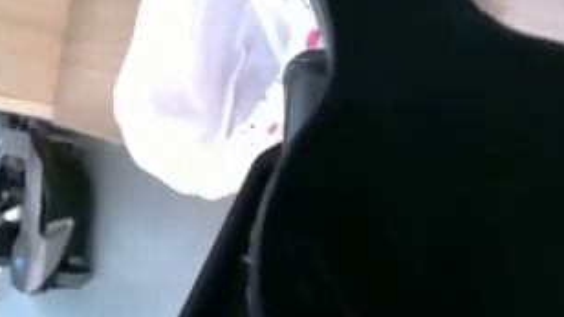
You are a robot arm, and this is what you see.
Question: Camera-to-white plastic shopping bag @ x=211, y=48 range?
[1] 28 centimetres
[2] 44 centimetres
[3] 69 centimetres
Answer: 3

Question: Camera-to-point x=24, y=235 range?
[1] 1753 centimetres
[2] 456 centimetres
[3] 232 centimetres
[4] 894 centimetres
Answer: 3

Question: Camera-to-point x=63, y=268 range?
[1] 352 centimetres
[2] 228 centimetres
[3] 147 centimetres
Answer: 2

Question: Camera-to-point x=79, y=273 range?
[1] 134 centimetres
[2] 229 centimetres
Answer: 2

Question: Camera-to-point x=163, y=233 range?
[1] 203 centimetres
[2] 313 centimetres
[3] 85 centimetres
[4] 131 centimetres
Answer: 1

